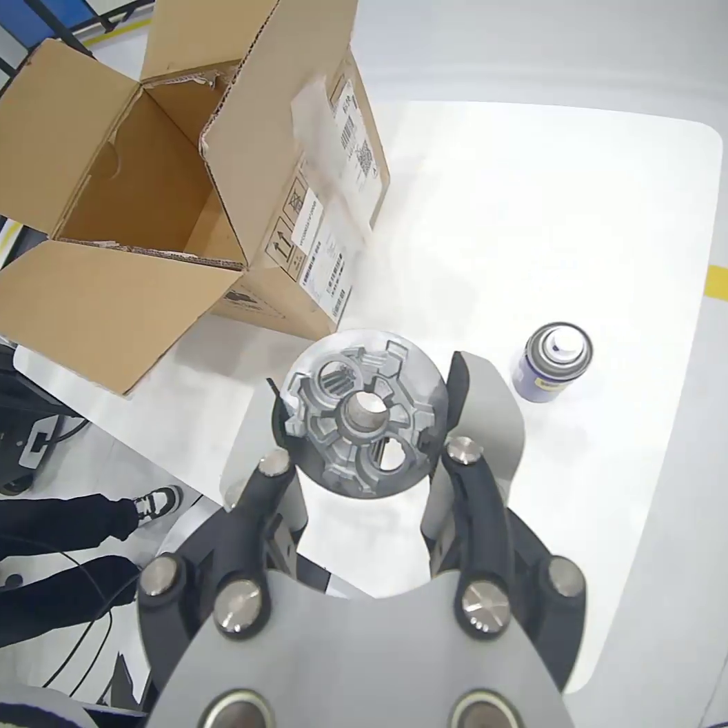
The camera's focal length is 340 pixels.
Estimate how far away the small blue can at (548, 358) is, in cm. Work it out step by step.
Physical span ~ 4.3 cm
Opposite edges: (530, 337), (569, 383)
Span in the image = sqrt((569 - 530)**2 + (383 - 337)**2) = 60 px
Depth = focal length * physical span / span in the image = 340 * 4.3 / 60 = 24.4 cm
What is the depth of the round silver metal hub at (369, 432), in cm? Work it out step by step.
Physical span ~ 5.3 cm
Opposite edges: (355, 330), (378, 497)
Span in the image = sqrt((378 - 355)**2 + (497 - 330)**2) = 169 px
Depth = focal length * physical span / span in the image = 340 * 5.3 / 169 = 10.7 cm
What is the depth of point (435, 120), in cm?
43.7
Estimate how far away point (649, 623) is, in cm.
69.5
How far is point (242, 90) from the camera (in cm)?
17.8
